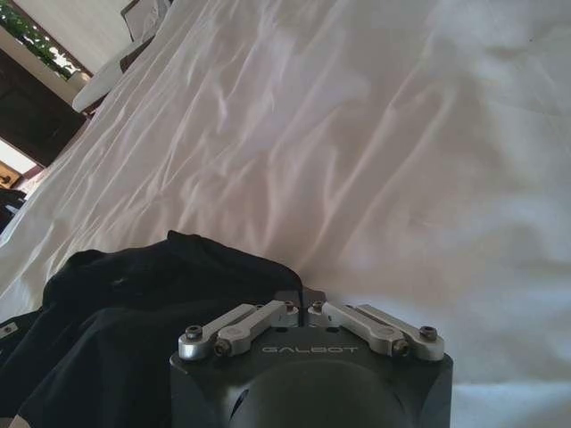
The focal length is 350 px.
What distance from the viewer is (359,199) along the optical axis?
0.24m

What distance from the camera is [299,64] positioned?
38.8 centimetres

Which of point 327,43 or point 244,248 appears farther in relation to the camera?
point 327,43

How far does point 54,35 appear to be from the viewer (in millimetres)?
3642

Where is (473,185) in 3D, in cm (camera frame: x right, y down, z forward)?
(11.0, -1.9, 19.8)

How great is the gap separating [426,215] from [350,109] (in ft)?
0.46

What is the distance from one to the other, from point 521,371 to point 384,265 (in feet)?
0.27

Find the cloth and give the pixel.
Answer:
(143, 312)

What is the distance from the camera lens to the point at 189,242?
29.0 cm

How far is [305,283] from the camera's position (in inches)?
9.07

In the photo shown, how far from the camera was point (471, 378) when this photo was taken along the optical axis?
0.15m

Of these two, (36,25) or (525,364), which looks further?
(36,25)

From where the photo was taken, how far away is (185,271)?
29.6cm

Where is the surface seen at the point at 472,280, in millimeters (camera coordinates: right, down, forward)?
(94, 31, 170)

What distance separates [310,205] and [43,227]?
0.53 meters

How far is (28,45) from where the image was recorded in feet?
14.54

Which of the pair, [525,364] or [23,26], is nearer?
[525,364]

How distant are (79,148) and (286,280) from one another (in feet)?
2.25
